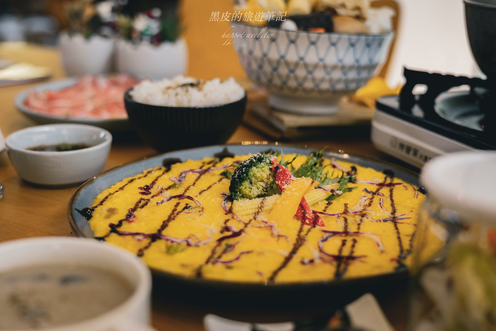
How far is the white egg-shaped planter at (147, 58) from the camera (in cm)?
100.8
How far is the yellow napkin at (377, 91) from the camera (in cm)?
91.3
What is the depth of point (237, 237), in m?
0.46
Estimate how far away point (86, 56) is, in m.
1.04
